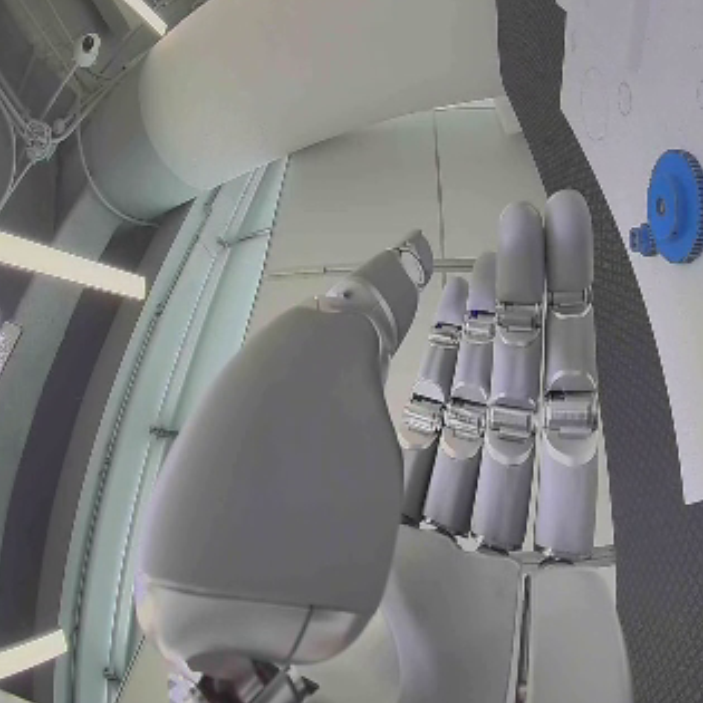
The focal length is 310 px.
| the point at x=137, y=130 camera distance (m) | 1.2 |
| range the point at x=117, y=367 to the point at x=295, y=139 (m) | 1.3 |
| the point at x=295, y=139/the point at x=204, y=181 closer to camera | point at x=295, y=139 |
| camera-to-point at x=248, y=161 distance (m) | 1.4 |
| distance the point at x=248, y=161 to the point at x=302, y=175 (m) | 0.4 |
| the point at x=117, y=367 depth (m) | 1.3 |
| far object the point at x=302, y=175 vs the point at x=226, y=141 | point at x=302, y=175 |
